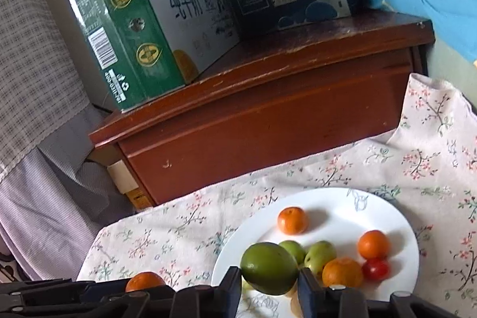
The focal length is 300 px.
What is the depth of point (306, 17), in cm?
47.6
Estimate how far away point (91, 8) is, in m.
0.268
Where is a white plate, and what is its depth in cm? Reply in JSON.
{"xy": [399, 223], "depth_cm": 27.3}
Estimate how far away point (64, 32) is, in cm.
57.6
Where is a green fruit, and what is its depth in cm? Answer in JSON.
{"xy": [269, 268], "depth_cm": 14.1}
